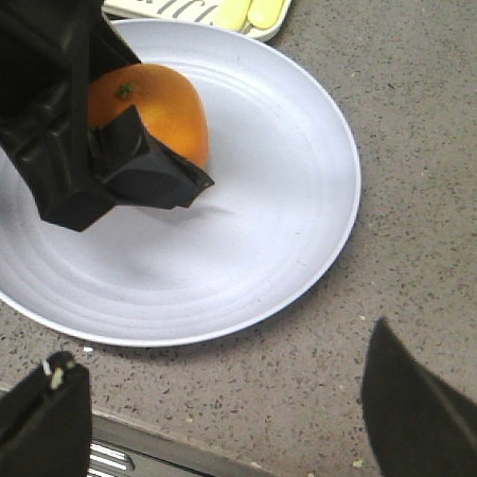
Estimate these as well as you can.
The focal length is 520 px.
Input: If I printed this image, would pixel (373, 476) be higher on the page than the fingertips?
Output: No.
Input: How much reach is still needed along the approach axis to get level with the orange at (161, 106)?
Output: Around 18 cm.
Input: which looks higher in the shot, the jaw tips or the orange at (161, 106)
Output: The orange at (161, 106).
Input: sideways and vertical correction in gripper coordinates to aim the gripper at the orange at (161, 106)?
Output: 3 cm left, 4 cm up.
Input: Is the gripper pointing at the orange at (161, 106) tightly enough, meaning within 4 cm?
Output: No.
